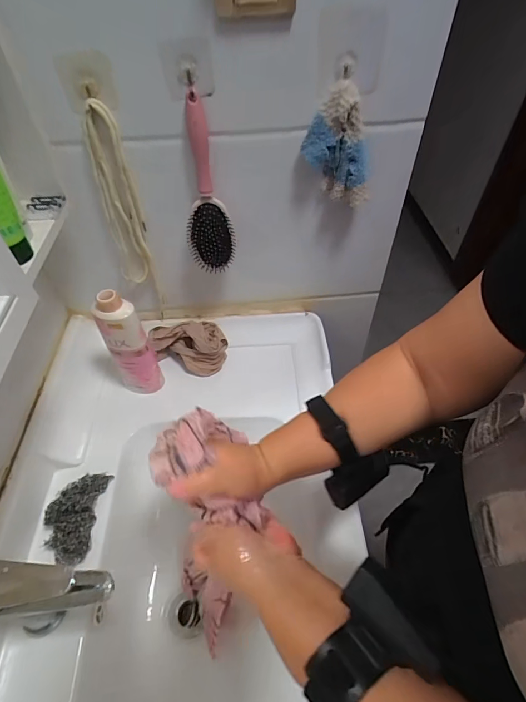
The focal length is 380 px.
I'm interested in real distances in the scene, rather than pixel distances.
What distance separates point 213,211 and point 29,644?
1.878 ft

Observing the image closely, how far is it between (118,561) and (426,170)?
750 millimetres

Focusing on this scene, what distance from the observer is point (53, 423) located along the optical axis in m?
0.571

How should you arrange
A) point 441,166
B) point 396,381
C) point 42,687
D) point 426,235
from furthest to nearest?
point 426,235 → point 441,166 → point 42,687 → point 396,381

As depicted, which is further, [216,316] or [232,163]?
[216,316]

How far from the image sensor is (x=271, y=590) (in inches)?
11.71

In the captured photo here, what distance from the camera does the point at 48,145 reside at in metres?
0.467

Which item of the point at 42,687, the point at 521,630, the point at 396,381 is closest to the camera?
the point at 521,630

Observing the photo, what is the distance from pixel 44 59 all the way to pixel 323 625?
591 millimetres

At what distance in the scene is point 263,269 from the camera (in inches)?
28.26

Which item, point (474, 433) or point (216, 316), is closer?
point (474, 433)

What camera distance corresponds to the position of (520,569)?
235 mm

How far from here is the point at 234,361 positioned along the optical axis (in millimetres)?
708

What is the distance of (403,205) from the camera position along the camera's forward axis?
60.5cm

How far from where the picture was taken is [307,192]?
0.587 metres

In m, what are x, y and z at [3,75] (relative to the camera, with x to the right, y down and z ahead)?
(-0.261, -0.277, 0.386)

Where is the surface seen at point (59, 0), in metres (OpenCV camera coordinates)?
(-0.279, -0.479, 0.527)

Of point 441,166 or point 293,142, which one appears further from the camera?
point 441,166

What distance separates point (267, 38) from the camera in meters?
0.427

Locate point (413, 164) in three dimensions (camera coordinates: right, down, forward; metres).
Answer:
(0.218, -0.268, 0.554)

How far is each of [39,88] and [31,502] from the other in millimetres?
514

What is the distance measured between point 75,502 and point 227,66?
22.53 inches

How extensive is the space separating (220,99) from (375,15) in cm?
19.4
